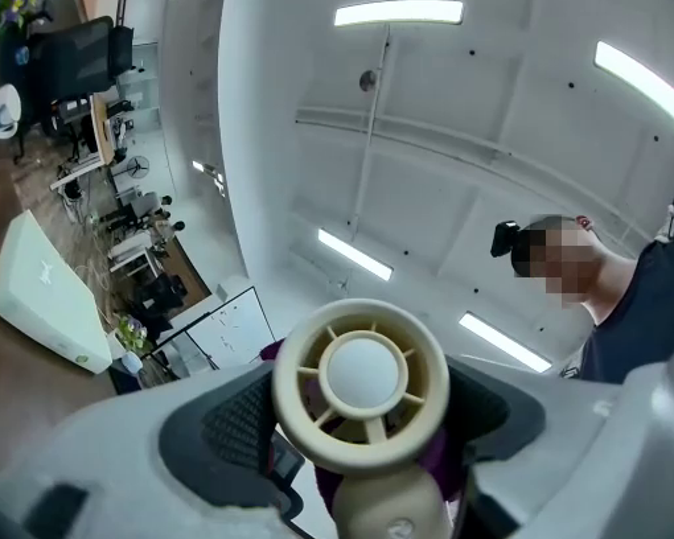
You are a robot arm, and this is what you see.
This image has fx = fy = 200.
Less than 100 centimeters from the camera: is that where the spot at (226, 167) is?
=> No
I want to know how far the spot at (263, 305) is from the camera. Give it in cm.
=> 352.6 centimeters
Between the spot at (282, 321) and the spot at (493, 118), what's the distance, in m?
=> 4.014 meters
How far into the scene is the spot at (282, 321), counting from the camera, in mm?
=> 3356 millimeters
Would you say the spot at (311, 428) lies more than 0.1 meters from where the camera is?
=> No
